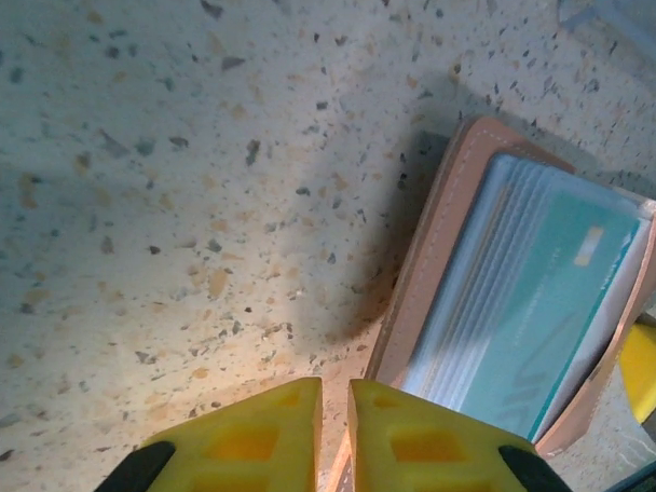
Query: How far is the cards located at (x=535, y=312) to the surface at (x=581, y=25)? Roughly is fine.
Result: 72 millimetres
Query: Can you tell if the surface at (x=324, y=276) is closer to the camera than the cards located at (x=535, y=312)?
Result: yes
Query: Now find how far the surface at (x=411, y=356) is from the surface at (x=647, y=41). Roughly is fine.
Result: 109 millimetres
Query: Which is the closer of the two, the surface at (x=647, y=41) or the surface at (x=135, y=370)?
Result: the surface at (x=135, y=370)
Query: From the camera, how far is the surface at (x=581, y=25)? Roughly is fine.
Result: 100 millimetres
Query: Depth estimate for the surface at (x=411, y=356), please. Roughly is fine.
Result: 97 millimetres
